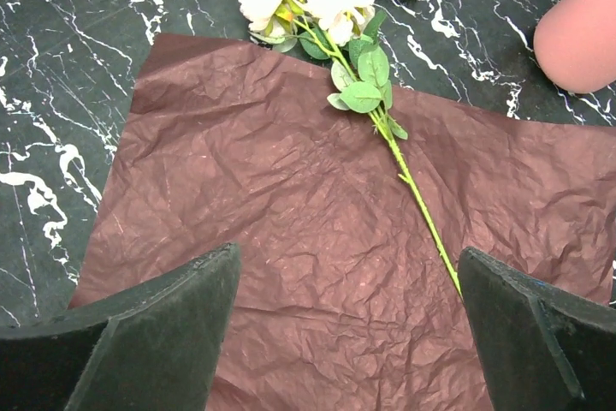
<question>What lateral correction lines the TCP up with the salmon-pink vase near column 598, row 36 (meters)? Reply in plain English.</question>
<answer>I need to move sideways to line up with the salmon-pink vase near column 598, row 36, and the move is 0.275 meters right.</answer>
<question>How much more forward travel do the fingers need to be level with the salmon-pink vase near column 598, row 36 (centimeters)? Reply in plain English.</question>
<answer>To be level with the salmon-pink vase near column 598, row 36, the gripper must still advance 32.6 centimeters.</answer>
